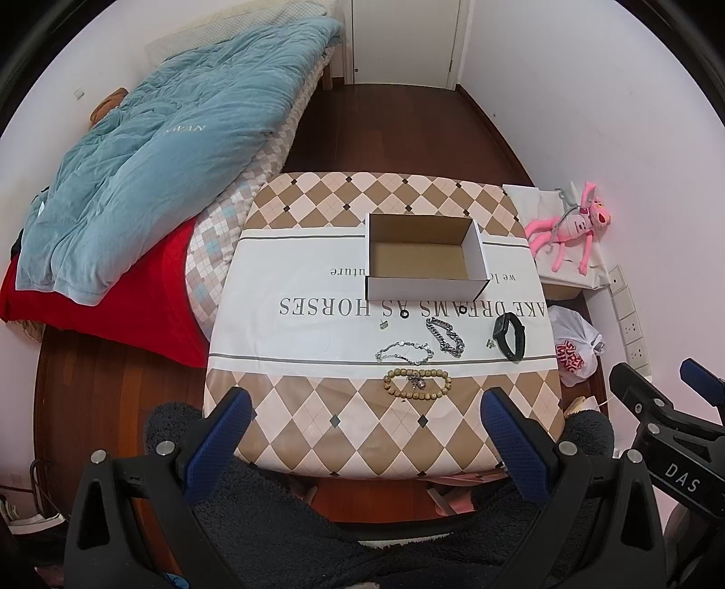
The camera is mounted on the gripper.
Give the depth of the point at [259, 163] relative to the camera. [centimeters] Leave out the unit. 59
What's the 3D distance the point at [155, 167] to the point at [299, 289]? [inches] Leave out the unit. 15
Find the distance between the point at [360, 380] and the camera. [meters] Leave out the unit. 0.38
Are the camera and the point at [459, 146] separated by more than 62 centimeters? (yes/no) Yes.
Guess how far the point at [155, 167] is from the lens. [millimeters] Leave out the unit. 360
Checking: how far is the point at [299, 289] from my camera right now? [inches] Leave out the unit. 17
